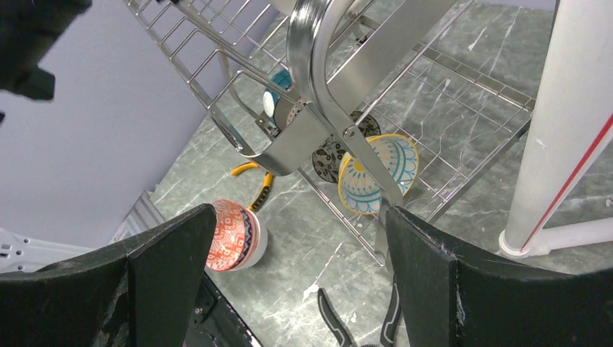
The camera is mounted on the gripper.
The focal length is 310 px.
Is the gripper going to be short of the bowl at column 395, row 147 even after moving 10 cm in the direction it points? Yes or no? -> yes
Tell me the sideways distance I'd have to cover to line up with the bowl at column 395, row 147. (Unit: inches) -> right 4.7 in
